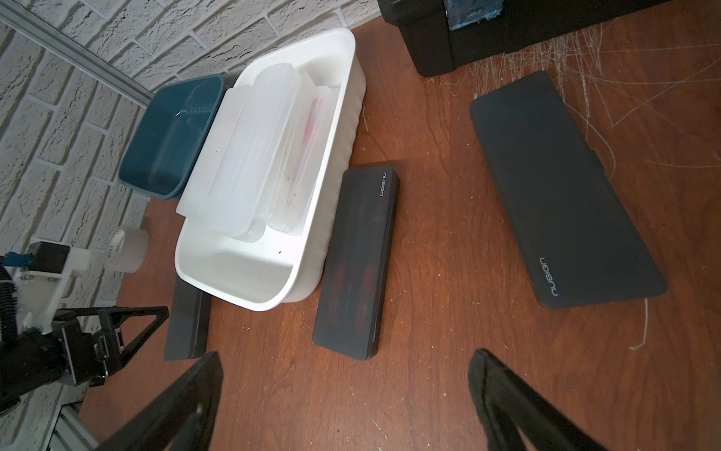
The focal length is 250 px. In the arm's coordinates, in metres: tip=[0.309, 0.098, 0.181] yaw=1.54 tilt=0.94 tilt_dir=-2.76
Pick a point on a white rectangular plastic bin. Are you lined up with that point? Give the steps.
White rectangular plastic bin: pixel (259, 274)
Spot straight below the gripper: (435, 342)
Offset right in the picture ≈ -0.238 m
Offset up in the picture ≈ 0.076 m
Picture right, in the arm's axes = (cos(yaw), sin(yaw)) = (cos(1.54), sin(1.54)) = (0.031, 1.000)
Picture up, in the arm's axes = (-sin(yaw), cos(yaw)) = (-1.000, 0.031)
Move = offset right × picture right + offset up × picture up = -0.238 × (0.031, 1.000) + 0.076 × (-1.000, 0.031) = (-0.083, -0.236) m
Goal = tip + move = (0.309, 0.098) + (-0.083, -0.236) = (0.226, -0.138) m
Length of the move = √((-0.083)² + (-0.236)²) = 0.250 m
Lined up (within 0.02 m)? 0.250 ≥ 0.02, so no
